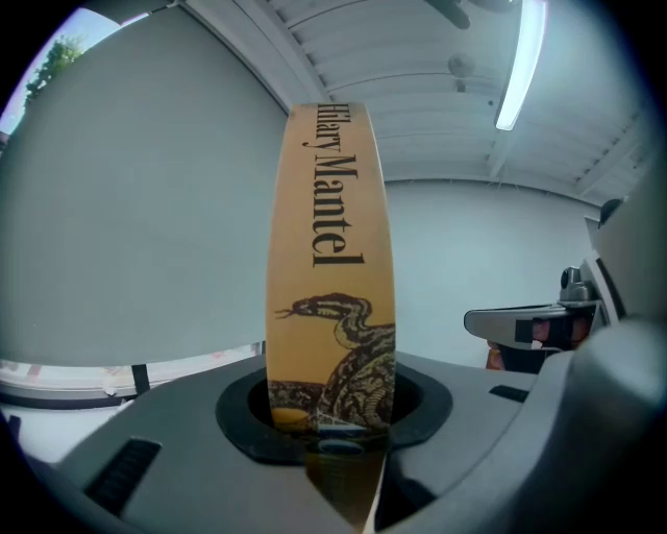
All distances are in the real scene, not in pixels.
Measure the point at (451, 187) to the point at (197, 243), straight line.
2.69 metres.
What's the range from the camera to the point at (405, 171)?
1.81 metres.
need distance the point at (420, 271) to the point at (235, 359)
2.04 metres.
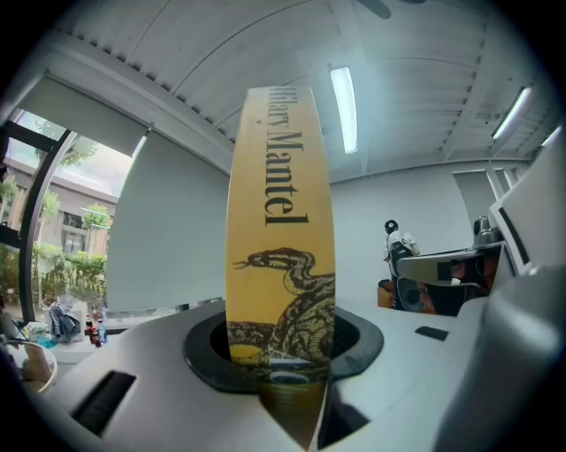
Measure the point at (325, 137) to the point at (368, 263), straight line.
2.30 metres.
What's the range from the camera to the point at (361, 245)?
2.30 metres.
need distance the point at (367, 252) to the point at (332, 113)
2.34 metres.
